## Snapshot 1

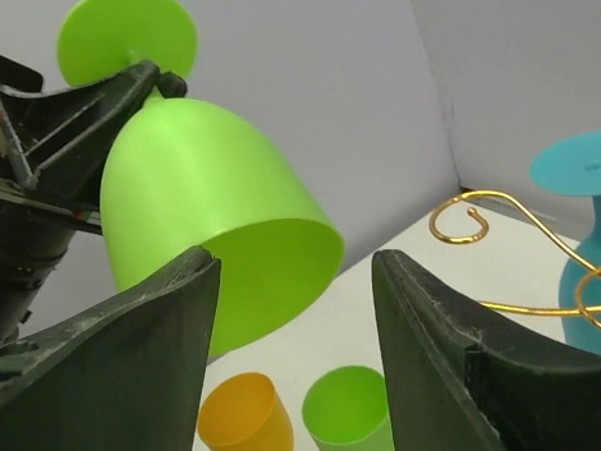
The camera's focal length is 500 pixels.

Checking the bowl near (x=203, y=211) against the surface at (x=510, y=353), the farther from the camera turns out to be the bowl near (x=203, y=211).
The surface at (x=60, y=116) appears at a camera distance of 10.5 inches.
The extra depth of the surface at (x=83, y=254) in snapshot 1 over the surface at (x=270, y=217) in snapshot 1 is 21.0 inches.
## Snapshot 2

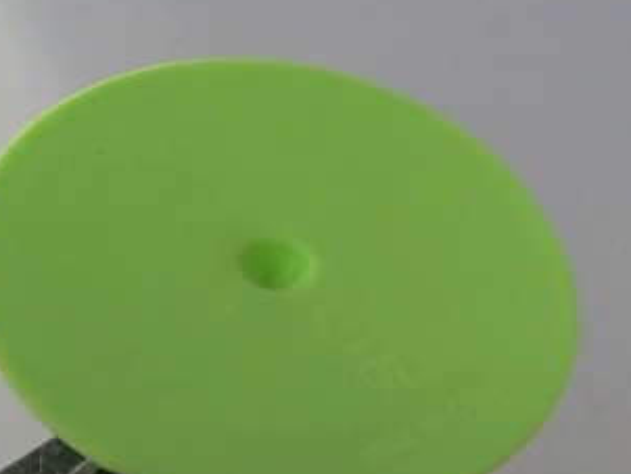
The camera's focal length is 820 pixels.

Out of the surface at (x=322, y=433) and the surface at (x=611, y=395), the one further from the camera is the surface at (x=611, y=395).
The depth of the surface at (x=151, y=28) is 24.7 inches.
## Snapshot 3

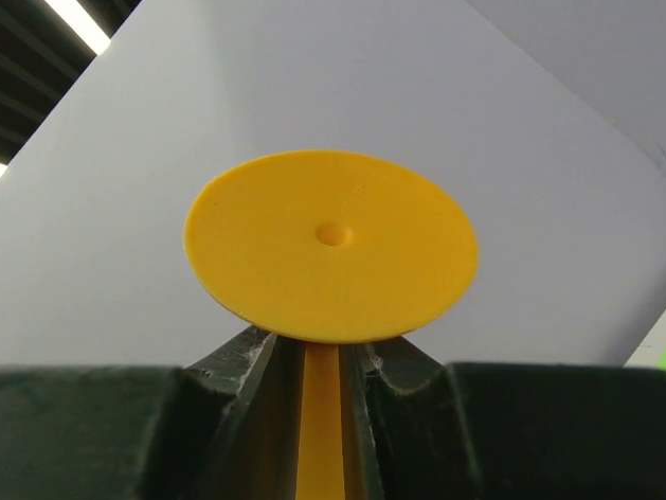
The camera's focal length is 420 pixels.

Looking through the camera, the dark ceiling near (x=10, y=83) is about 35.6 inches away.
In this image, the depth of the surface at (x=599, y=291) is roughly 26.7 inches.
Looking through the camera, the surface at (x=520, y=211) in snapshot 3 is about 26.0 inches away.
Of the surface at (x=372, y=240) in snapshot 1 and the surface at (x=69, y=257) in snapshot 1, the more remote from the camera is the surface at (x=372, y=240) in snapshot 1.
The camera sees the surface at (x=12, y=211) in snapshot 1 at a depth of 10.4 inches.
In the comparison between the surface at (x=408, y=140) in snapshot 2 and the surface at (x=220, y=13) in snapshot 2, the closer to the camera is the surface at (x=408, y=140) in snapshot 2.
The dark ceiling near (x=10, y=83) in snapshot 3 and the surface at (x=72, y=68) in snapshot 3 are 7.7 inches apart.
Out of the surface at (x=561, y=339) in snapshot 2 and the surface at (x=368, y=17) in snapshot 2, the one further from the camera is the surface at (x=368, y=17) in snapshot 2.
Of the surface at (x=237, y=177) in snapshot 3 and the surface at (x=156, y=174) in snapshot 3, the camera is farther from the surface at (x=156, y=174) in snapshot 3.
